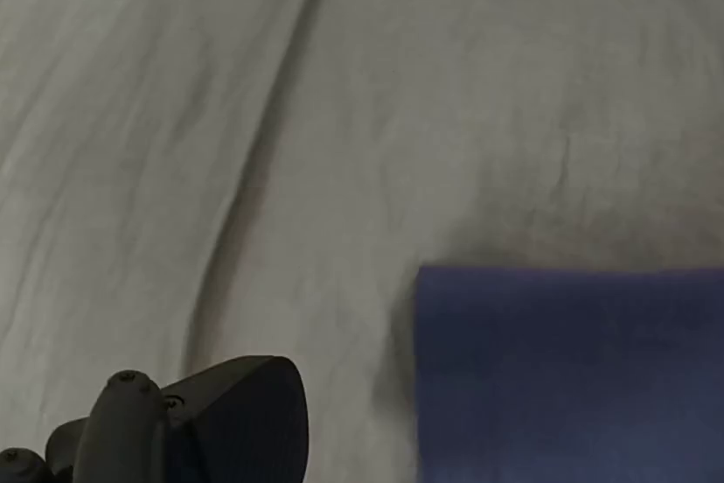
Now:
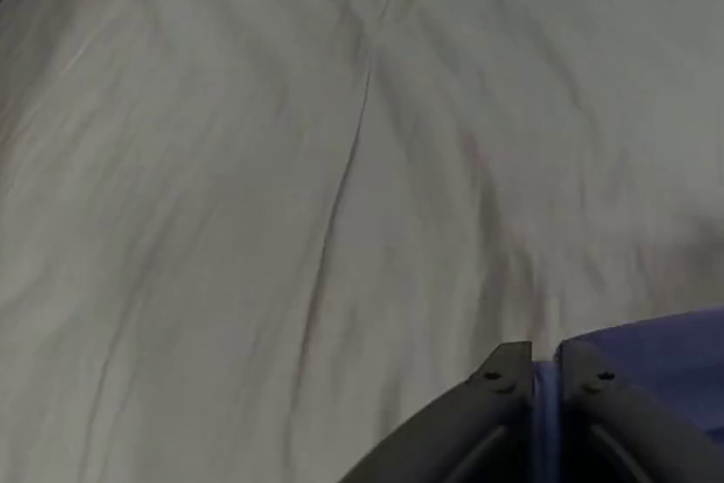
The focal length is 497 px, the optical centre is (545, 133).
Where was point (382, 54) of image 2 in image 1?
out of view
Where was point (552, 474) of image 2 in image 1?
moved
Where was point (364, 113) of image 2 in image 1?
[305, 59]
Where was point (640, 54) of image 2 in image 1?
out of view
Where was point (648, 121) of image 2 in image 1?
out of view
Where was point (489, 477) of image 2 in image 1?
on the gripper
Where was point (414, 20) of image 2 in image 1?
out of view
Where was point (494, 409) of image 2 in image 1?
on the gripper
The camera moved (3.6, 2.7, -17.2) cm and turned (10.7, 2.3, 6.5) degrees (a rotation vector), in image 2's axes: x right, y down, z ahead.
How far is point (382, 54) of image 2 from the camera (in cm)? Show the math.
Same point in image 1: out of view, so can't triangulate
Depth ≈ 35.4 cm
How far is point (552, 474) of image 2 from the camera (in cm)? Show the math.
Same point in image 1: it moved, so can't triangulate
Depth ≈ 8.2 cm
